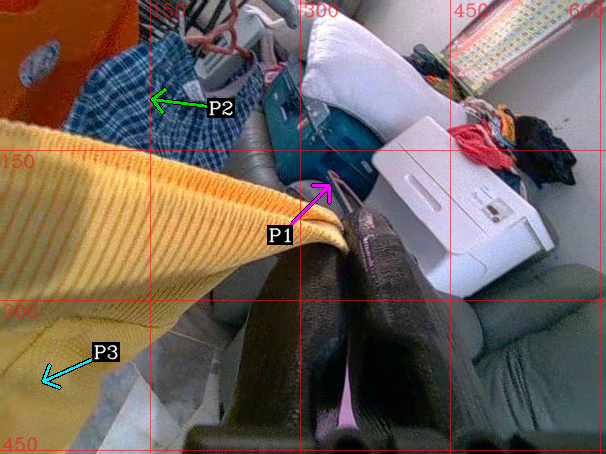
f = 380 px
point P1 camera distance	110 centimetres
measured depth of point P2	52 centimetres
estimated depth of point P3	11 centimetres
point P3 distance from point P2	47 centimetres
